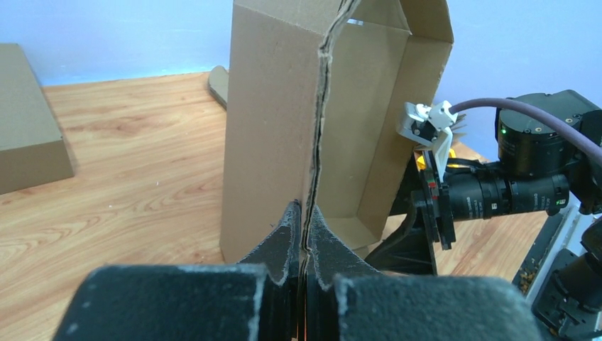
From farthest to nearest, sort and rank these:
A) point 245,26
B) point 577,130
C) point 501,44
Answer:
point 501,44 → point 577,130 → point 245,26

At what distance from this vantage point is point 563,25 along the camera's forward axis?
61.5 centimetres

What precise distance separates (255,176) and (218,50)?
599mm

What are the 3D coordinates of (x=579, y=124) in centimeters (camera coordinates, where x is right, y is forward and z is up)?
(22.0, 24.3, 3.9)

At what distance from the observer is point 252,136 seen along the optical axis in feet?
0.66

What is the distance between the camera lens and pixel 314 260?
8.1 cm

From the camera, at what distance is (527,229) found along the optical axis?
1.852 ft

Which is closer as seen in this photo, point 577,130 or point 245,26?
point 245,26

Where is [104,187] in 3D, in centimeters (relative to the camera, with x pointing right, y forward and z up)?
(-26.2, 39.2, -1.8)

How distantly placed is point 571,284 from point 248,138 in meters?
0.53

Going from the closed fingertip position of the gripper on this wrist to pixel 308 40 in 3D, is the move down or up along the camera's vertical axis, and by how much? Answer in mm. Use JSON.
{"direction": "up", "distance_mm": 69}

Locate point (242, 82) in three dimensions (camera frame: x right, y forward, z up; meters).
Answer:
(-0.044, 0.208, 0.062)

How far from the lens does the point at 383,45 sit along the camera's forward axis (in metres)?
0.33

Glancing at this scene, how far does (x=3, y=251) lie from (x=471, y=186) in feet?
1.55

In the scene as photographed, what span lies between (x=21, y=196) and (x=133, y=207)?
12.0cm

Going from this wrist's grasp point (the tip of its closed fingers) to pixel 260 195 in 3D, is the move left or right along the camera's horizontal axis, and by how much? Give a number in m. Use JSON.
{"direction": "left", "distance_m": 0.028}

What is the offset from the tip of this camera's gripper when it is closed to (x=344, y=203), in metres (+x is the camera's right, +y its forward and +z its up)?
(0.054, 0.277, -0.024)

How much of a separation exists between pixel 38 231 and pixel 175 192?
0.483ft

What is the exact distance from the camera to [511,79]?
0.70 metres

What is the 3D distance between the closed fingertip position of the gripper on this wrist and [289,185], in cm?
1.4

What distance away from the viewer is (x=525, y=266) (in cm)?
48.9

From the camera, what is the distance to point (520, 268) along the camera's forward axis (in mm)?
484

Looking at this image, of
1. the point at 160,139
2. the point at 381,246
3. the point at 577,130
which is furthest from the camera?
the point at 160,139

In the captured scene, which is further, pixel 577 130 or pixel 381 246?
pixel 381 246

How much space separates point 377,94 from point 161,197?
304 mm

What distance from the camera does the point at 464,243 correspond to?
491mm
